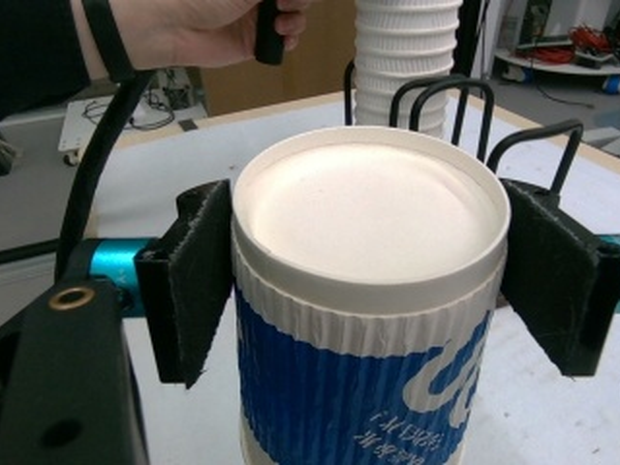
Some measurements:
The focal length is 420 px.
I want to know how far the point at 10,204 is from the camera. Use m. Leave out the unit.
1.633
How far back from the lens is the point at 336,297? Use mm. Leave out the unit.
74
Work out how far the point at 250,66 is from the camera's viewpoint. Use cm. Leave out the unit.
185.6
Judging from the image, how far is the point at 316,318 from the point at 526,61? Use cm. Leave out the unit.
298.2
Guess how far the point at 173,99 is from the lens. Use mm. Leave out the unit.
2135
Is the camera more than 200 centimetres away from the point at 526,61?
Yes
